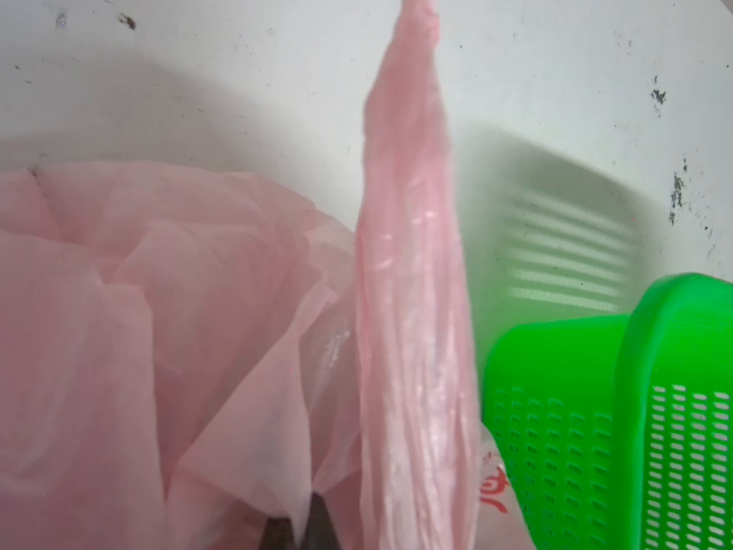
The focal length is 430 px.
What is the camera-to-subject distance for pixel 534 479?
241 millimetres

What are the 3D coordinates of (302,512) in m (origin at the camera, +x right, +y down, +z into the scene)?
(-0.013, 0.044, 0.085)

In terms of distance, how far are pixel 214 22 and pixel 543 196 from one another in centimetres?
24.8

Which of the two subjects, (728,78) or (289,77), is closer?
(289,77)

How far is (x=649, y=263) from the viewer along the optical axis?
1.433ft

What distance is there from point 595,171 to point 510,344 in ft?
0.569

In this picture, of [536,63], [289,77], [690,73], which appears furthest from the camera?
[690,73]

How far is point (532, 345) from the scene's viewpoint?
269 mm

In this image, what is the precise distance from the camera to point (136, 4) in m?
0.153

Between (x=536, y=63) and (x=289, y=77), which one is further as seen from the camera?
(x=536, y=63)

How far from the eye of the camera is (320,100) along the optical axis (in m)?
0.207

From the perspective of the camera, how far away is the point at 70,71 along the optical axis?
139 mm

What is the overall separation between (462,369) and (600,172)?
13.42 inches

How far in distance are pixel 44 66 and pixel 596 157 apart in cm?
37.7

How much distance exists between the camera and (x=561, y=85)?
34.1 centimetres

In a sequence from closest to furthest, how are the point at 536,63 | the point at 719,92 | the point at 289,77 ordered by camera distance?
the point at 289,77 < the point at 536,63 < the point at 719,92

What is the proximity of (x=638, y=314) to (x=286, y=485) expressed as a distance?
180 mm

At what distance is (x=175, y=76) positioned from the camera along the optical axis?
16.3 centimetres

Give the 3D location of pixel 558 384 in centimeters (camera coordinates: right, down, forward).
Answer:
(9.5, 5.2, 24.1)

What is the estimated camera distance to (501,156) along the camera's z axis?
0.299 m

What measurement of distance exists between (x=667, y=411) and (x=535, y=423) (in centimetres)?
21.8

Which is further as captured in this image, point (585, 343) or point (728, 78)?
point (728, 78)

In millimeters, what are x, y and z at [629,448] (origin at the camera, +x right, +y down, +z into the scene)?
(103, 65, 194)
